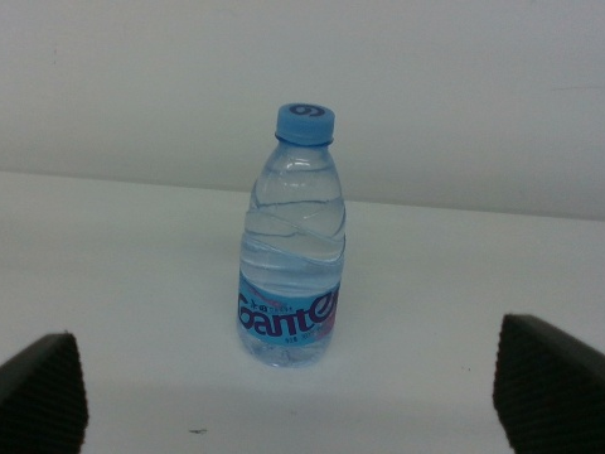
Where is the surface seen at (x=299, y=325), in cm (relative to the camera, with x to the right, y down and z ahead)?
(-0.2, 6.1, 35.0)

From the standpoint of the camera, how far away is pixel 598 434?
0.281ft

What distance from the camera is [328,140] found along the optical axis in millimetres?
308

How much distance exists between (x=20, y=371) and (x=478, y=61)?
0.57 metres

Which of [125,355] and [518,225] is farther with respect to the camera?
[518,225]

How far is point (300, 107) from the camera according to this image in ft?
1.01

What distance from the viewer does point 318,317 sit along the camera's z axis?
35.2 cm

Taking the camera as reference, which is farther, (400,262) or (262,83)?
(262,83)

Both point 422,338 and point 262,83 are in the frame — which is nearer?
point 422,338

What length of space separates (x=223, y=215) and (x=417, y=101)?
234 millimetres

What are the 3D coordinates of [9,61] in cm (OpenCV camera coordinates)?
(-29.8, -16.9, 56.4)

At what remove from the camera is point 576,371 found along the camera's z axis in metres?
0.10

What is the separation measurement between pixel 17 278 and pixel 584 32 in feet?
1.84

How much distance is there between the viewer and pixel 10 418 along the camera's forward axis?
93 mm

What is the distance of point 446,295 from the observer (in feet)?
1.59

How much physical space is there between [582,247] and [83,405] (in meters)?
0.57

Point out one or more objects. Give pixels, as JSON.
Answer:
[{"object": "water bottle", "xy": [294, 266]}]

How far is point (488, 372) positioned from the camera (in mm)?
407
